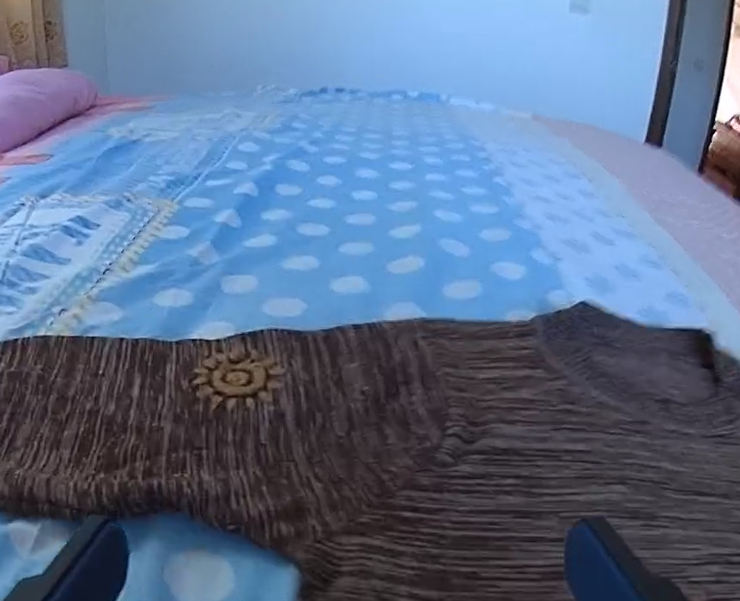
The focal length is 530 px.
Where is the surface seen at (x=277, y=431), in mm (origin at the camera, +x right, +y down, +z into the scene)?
(-45, 64, 250)

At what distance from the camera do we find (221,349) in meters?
0.30

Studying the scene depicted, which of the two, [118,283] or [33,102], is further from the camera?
[33,102]

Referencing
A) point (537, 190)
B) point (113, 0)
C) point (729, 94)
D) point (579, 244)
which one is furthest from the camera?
point (729, 94)

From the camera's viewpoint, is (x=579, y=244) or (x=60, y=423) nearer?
(x=60, y=423)

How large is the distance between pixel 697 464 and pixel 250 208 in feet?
1.44

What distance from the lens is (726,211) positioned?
27.81 inches

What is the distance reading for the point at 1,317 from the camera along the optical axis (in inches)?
12.33

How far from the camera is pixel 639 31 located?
6.677 feet

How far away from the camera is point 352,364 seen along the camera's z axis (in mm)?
295

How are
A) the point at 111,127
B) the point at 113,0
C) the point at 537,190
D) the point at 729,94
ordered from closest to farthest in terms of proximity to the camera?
1. the point at 537,190
2. the point at 111,127
3. the point at 113,0
4. the point at 729,94

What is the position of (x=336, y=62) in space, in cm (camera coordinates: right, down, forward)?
(-14.0, -111.8, 226.8)

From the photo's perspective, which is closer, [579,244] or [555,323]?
[555,323]

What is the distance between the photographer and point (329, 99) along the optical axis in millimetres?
1092

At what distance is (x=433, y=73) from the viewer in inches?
89.14

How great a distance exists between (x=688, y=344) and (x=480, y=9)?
7.370 ft

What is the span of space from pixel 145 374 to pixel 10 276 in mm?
199

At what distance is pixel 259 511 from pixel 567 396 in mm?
178

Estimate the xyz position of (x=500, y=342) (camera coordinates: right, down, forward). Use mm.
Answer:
(81, 25, 319)

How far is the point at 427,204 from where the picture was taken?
533 mm

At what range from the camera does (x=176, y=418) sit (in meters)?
0.25

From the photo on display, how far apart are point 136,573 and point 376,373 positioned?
0.16 m

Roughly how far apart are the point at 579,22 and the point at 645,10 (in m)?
0.37
